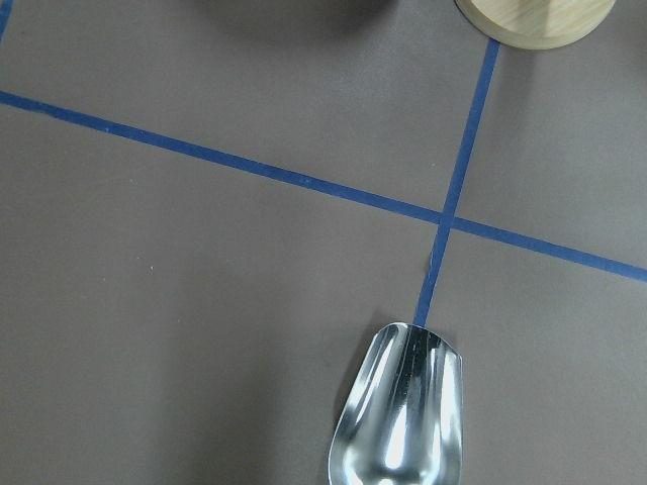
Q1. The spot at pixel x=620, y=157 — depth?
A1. 390 mm

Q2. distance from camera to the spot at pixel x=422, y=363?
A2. 361 mm

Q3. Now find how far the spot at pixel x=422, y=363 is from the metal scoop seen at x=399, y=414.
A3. 42 mm

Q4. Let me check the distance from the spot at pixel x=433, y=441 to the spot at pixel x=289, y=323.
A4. 140 mm

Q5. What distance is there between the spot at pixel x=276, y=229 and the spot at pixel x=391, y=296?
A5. 108 mm

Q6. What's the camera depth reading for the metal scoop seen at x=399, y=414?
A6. 351 mm

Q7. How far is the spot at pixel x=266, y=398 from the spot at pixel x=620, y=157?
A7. 354 mm

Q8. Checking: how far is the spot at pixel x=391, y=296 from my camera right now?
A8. 379 mm

